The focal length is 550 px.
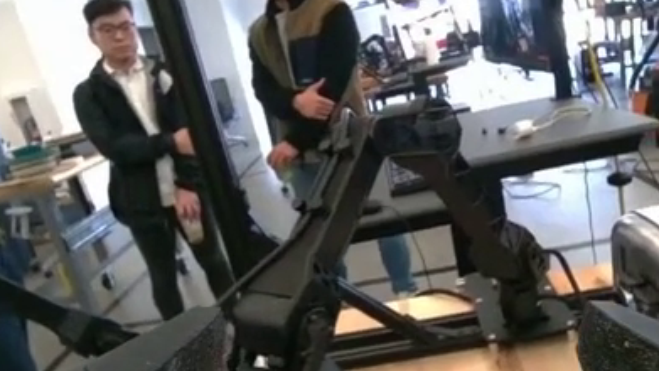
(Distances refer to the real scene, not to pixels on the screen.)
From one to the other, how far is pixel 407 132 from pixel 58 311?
56.6cm

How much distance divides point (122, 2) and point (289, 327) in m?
2.18

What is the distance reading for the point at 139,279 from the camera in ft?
11.84

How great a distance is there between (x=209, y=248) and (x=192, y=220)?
142mm

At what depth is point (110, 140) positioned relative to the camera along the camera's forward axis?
2.29 metres

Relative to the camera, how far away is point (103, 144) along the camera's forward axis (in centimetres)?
230.3

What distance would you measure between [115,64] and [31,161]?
0.95 metres

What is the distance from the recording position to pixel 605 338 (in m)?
0.09

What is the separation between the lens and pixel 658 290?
21.37 inches

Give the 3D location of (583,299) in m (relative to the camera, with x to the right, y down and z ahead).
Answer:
(0.364, 0.162, 0.749)

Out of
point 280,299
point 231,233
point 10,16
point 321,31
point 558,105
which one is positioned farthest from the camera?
point 10,16

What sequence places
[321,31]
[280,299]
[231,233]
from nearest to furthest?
[280,299], [231,233], [321,31]

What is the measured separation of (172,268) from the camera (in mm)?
2514

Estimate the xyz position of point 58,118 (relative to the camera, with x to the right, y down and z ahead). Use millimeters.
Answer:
(-2320, -563, 4826)

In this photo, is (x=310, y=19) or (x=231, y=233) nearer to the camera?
(x=231, y=233)

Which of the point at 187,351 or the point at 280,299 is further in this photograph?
the point at 280,299

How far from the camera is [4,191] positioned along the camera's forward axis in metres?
2.61

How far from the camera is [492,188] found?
3.820ft

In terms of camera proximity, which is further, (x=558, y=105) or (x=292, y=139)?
(x=292, y=139)

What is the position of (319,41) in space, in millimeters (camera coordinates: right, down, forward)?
(-36, -560, 2179)

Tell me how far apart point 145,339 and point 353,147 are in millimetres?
415

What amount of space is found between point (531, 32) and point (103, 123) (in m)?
1.77

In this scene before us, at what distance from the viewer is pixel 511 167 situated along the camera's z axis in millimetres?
1146
